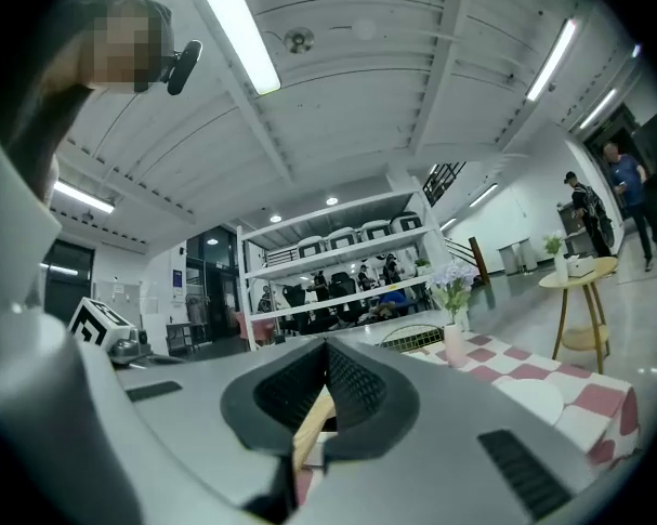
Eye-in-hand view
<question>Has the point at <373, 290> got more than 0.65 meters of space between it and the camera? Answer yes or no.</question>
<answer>yes</answer>
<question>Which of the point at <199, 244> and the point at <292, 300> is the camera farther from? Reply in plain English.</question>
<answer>Given the point at <199, 244> and the point at <292, 300>, the farther one from the lens is the point at <199, 244>.</answer>
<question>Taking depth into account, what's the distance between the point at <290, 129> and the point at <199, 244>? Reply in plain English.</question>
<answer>Taking depth into account, the point at <290, 129> and the point at <199, 244> are 5.05 meters apart.</answer>
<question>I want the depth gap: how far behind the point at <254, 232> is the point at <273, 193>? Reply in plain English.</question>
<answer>The extra depth of the point at <273, 193> over the point at <254, 232> is 0.68 meters.</answer>
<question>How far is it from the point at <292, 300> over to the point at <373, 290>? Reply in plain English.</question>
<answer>In the real scene, the point at <292, 300> and the point at <373, 290> are separated by 1.52 meters, point to point.</answer>
